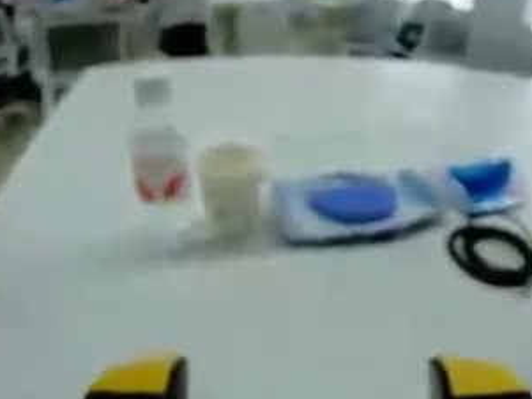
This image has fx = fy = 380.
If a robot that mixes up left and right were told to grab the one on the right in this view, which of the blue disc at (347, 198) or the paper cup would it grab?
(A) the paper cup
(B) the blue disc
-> (A)
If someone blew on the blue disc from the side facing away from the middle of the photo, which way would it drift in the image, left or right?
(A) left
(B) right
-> (A)
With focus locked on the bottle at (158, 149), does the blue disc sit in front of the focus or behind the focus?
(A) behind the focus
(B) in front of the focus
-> (A)
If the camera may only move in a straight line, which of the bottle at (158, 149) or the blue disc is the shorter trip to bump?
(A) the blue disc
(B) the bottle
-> (B)
